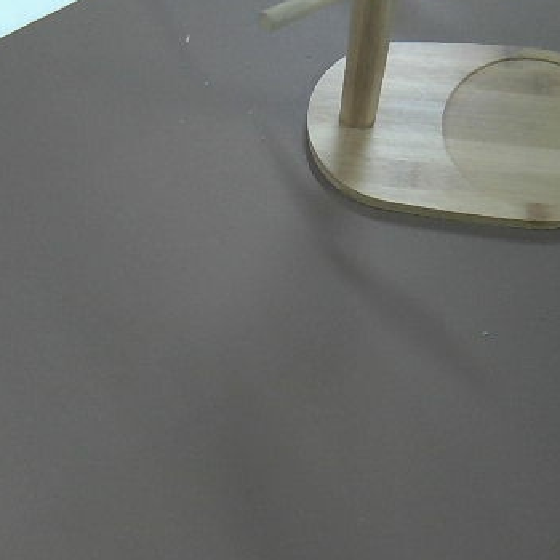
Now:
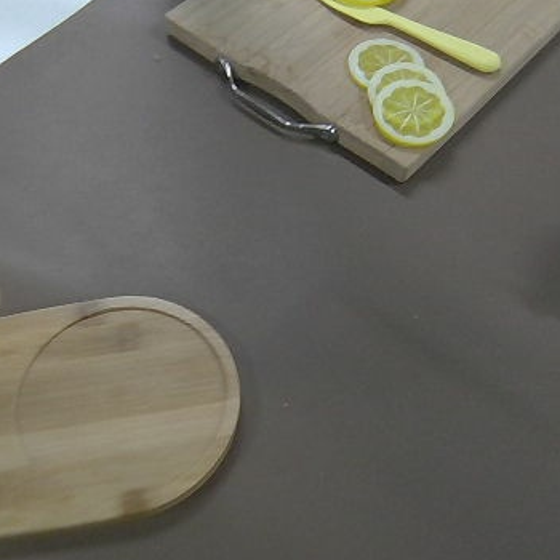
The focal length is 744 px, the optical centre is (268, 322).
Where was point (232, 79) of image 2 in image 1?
out of view
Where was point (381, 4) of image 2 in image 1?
out of view
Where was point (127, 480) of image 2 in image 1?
[530, 195]
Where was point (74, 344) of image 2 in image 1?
[496, 79]
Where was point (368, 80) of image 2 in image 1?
out of view
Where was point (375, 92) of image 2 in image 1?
out of view
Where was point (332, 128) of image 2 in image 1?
out of view
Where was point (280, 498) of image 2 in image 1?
out of view
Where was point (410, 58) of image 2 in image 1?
out of view
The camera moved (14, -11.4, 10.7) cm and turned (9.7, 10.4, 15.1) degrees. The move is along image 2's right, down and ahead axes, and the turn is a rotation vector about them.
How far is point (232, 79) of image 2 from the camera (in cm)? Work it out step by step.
In image 1: out of view, so can't triangulate
Depth: about 56.4 cm
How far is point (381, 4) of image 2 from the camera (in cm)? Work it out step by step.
In image 1: out of view, so can't triangulate
Depth: about 59.3 cm
